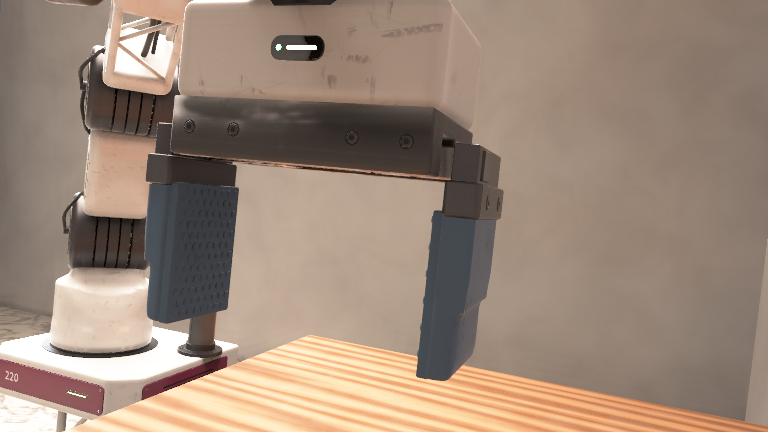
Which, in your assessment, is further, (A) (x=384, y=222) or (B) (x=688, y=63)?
(A) (x=384, y=222)

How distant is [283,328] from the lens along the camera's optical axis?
3.42 m

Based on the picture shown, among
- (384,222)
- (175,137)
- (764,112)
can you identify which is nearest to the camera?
(175,137)

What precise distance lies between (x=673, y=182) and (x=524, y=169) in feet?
2.21

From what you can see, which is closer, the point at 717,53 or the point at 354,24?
the point at 354,24

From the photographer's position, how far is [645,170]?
2754 mm

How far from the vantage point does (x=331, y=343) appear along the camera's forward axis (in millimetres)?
1297

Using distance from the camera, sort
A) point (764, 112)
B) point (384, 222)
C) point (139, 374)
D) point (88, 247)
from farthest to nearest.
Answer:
point (384, 222), point (764, 112), point (88, 247), point (139, 374)

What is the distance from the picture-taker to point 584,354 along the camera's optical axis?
111.92 inches

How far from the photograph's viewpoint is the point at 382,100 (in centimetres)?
17.8

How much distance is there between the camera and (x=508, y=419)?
3.084 ft

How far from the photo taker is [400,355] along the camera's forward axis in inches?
49.48

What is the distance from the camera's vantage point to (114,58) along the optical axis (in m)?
0.86

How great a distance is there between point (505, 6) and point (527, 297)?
1465mm

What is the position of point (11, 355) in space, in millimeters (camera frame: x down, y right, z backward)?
(256, -683, -1084)

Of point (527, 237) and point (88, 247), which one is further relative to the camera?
point (527, 237)

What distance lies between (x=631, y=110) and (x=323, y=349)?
2.15 m

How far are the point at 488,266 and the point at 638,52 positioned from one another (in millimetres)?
2917

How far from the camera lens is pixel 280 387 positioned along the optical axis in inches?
38.56

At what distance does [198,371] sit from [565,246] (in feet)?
6.95

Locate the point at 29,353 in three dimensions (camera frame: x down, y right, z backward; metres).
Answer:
(0.255, -0.656, -1.096)

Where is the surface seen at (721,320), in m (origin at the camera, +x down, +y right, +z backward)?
(0.467, 1.507, -2.642)

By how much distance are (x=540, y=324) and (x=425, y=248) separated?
69.2 cm
